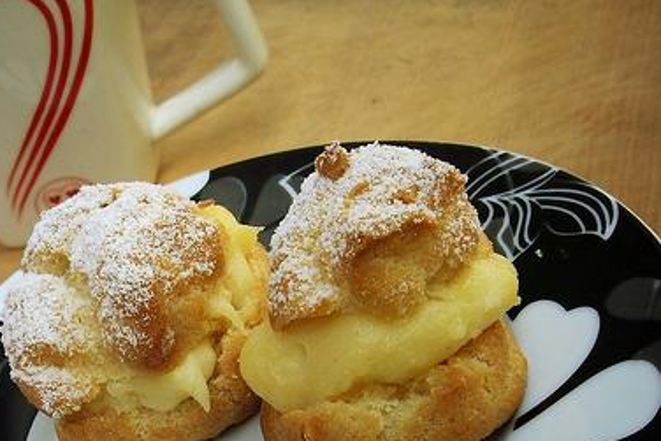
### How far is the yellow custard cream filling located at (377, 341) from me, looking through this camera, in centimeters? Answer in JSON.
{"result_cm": 25.4}

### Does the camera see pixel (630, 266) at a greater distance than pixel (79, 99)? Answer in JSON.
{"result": false}

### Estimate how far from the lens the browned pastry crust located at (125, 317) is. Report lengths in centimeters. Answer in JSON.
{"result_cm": 27.9}

